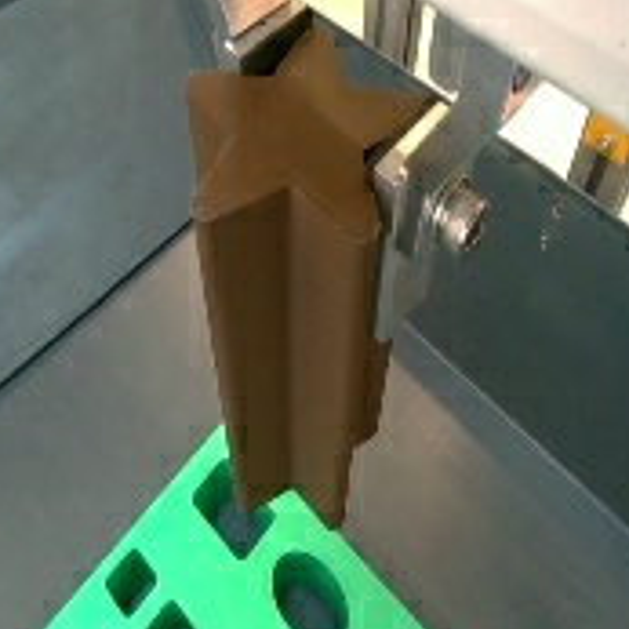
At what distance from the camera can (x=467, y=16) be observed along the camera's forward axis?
3.20 inches

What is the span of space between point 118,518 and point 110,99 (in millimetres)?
289

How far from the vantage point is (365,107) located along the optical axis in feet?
0.422

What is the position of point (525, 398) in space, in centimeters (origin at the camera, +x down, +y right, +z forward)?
(5.0, 16.5, 44.8)

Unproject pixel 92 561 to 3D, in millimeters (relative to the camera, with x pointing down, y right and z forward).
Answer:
(139, -167, 411)

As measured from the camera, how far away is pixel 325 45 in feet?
0.475

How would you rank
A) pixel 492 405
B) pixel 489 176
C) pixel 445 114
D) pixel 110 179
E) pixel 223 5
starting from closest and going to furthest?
pixel 445 114 → pixel 223 5 → pixel 489 176 → pixel 492 405 → pixel 110 179

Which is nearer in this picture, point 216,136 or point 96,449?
point 216,136

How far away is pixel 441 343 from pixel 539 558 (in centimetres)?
15.3

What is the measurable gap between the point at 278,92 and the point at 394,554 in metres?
0.338

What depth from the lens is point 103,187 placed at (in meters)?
0.533

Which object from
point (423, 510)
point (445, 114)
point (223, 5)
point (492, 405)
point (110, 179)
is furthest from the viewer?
point (110, 179)

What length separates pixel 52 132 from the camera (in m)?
0.503

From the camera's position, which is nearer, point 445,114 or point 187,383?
point 445,114

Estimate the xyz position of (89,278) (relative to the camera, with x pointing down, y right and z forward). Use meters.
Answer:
(-0.025, -0.211, 0.526)

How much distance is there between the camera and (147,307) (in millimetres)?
531

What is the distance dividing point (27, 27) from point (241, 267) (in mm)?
462

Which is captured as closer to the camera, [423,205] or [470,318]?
[423,205]

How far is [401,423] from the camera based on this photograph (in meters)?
0.470

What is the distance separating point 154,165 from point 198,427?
8.29 inches

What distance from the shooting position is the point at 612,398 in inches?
15.40

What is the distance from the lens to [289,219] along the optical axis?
11.6cm

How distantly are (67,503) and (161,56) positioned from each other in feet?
1.069
